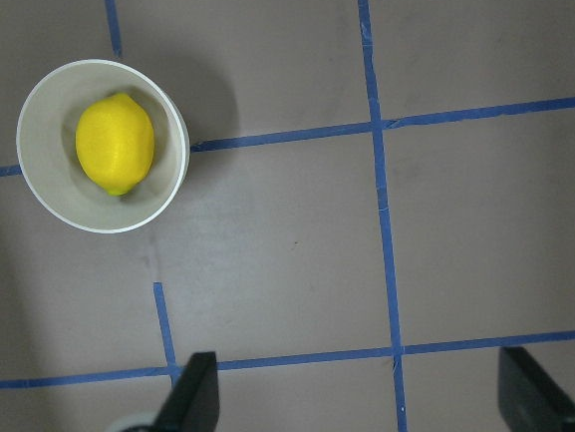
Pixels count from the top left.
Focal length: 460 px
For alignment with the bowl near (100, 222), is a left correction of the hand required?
Yes
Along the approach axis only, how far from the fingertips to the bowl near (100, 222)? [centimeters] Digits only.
26
